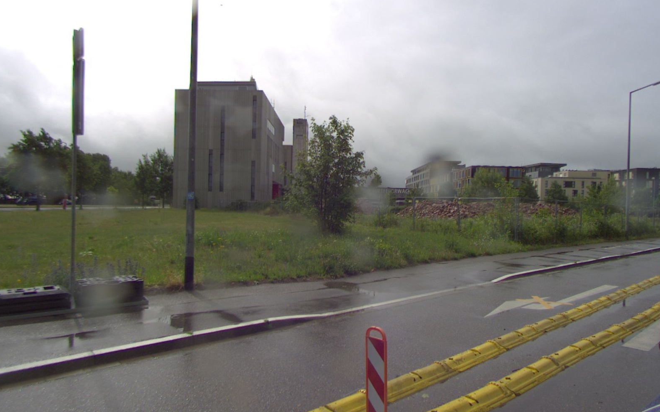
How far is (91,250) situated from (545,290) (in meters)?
11.1

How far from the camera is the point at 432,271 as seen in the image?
1005 centimetres

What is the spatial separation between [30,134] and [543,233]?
61090 millimetres

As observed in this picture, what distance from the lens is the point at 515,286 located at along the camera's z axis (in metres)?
8.56

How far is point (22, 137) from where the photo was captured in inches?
2072

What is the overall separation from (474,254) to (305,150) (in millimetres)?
9471

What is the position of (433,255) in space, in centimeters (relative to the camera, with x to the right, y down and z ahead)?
(296, 136, 1209)

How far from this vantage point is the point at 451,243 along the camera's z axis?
44.2 ft

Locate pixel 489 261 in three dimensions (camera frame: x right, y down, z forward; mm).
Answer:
(4538, 1531, 12031)

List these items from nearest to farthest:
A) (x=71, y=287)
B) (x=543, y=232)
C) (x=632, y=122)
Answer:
(x=71, y=287)
(x=543, y=232)
(x=632, y=122)

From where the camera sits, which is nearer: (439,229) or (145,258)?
(145,258)

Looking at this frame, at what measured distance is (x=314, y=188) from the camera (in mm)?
18034

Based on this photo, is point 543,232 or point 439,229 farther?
point 439,229

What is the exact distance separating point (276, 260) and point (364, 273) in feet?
7.05

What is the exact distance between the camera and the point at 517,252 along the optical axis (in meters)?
14.8

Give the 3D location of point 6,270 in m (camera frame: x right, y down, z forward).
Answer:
(-6.19, 1.18, 7.72)

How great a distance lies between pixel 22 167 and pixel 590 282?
202 ft

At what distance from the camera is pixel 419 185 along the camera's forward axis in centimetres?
8070

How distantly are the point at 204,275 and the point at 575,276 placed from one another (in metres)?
8.45

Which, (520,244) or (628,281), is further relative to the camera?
(520,244)

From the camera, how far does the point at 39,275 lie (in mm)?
6848

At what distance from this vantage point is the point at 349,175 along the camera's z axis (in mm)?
18699

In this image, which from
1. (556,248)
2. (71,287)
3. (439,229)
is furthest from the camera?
(439,229)
